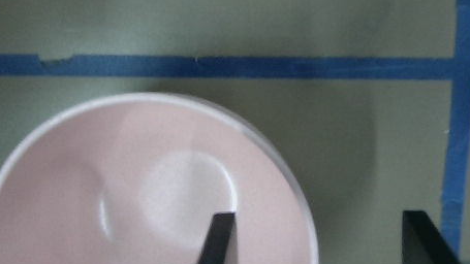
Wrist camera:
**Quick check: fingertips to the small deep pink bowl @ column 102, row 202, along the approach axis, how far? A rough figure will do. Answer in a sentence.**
The fingertips would draw even with the small deep pink bowl @ column 102, row 202 after a forward move of 6 centimetres.

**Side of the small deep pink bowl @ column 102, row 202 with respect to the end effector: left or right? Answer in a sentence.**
From the hand's current position, the small deep pink bowl @ column 102, row 202 is to the left.

